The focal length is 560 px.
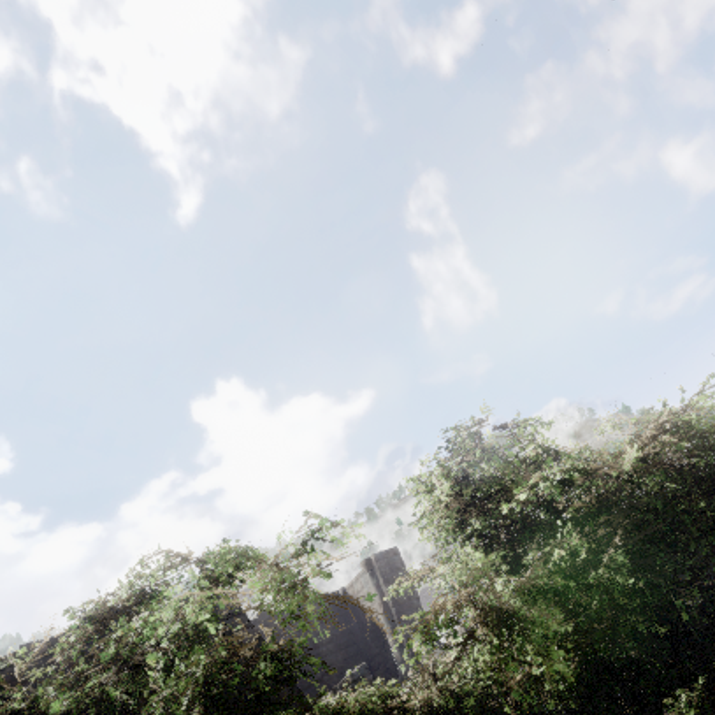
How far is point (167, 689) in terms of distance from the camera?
6302mm

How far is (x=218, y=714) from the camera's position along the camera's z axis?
6.91m

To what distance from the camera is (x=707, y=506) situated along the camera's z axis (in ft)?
31.2

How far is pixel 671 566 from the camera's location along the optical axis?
1000 centimetres

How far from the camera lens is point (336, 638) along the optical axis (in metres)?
27.1

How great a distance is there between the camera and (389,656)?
85.0ft

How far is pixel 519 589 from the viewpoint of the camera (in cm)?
876

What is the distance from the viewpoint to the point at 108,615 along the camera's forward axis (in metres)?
11.1

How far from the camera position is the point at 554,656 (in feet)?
26.8

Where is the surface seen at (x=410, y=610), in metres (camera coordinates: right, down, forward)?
(2.39, 10.76, 23.75)
